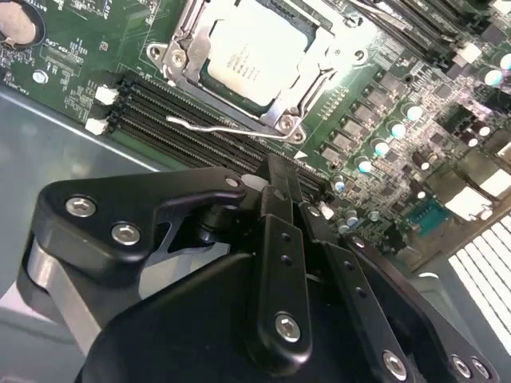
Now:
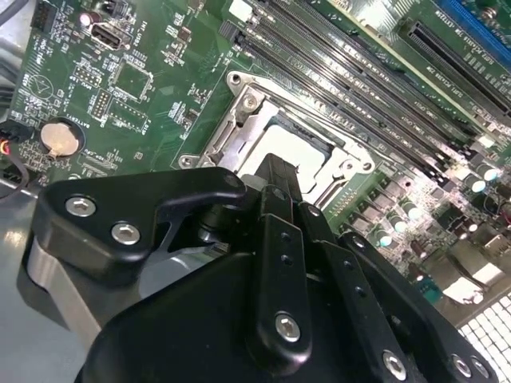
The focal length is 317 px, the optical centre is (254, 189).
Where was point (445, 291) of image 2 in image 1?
[448, 204]
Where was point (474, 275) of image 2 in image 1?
[483, 185]
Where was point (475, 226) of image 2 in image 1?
[487, 129]
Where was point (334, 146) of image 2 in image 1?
[318, 26]
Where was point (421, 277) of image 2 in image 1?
[423, 194]
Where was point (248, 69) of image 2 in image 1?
out of view
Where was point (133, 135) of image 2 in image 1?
[95, 19]
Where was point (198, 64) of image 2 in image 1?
out of view
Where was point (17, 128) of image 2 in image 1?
out of view
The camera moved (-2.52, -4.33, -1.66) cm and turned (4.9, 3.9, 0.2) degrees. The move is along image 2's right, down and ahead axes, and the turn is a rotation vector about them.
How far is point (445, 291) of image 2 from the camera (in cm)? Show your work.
Same point in image 1: (448, 204)
Lens distortion: small
With the camera's turn undone = (448, 204) rotated by (-4.9, -3.9, -0.2) degrees = (421, 230)
Disparity in y = 230 − 291 = -61 px
Pixels from centre = 230 − 189 = 41 px
Depth = (focal length × move down − pixels from centre × move ahead) ÷ disparity = (317 × (-4.33) − 41 × (-1.66)) ÷ (-61) = (-1372.61 − (-68.06)) ÷ (-61) = -1304.55 ÷ (-61) = 21.4 cm
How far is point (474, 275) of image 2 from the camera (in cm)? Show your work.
Same point in image 1: (483, 185)
Lens distortion: small
With the camera's turn undone = (483, 185) rotated by (-4.9, -3.9, -0.2) degrees = (452, 211)
Disparity in y = 211 − 275 = -64 px
Pixels from centre = 211 − 189 = 22 px
Depth = (focal length × move down − pixels from centre × move ahead) ÷ disparity = (317 × (-4.33) − 22 × (-1.66)) ÷ (-64) = (-1372.61 − (-36.52)) ÷ (-64) = -1336.09 ÷ (-64) = 20.9 cm
